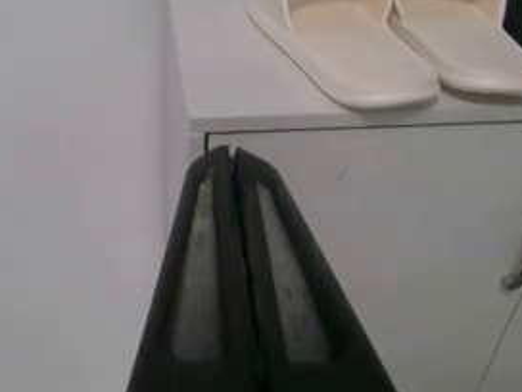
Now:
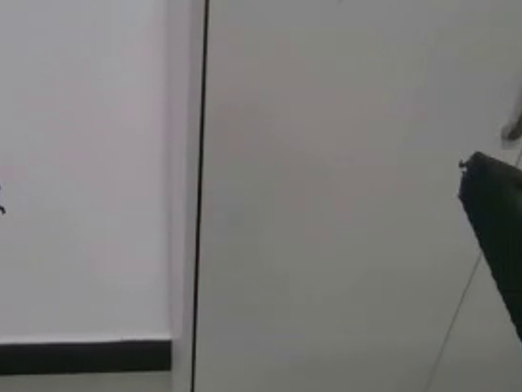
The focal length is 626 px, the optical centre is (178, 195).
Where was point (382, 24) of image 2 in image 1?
[381, 198]
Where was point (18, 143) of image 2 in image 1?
[13, 239]
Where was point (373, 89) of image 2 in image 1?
[371, 253]
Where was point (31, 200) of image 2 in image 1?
[28, 291]
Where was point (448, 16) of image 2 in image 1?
[446, 188]
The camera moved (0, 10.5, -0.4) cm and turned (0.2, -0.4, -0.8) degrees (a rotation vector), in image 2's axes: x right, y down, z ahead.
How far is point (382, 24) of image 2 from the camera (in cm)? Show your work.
In image 1: (381, 198)
Lens distortion: small
Corrected for the turn = (381, 198) rotated by (-0.2, 0.4, 0.8) degrees = (386, 203)
Parallax in y = 203 - 24 = 179 px
Pixels from centre = 203 - 195 = 8 px
Depth = (focal length * move down - pixels from centre * move ahead) / parallax = (626 * 10.5 - 8 * (-0.4)) / 179 = (6573 - (-3.2)) / 179 = 6576.2 / 179 = 36.7 cm
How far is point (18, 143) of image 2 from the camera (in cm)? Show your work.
In image 1: (13, 239)
Lens distortion: small
Corrected for the turn = (13, 239) rotated by (-0.2, 0.4, 0.8) degrees = (17, 239)
Parallax in y = 239 - 143 = 96 px
Pixels from centre = 239 - 195 = 44 px
Depth = (focal length * move down - pixels from centre * move ahead) / parallax = (626 * 10.5 - 44 * (-0.4)) / 96 = (6573 - (-17.6)) / 96 = 6590.6 / 96 = 68.7 cm
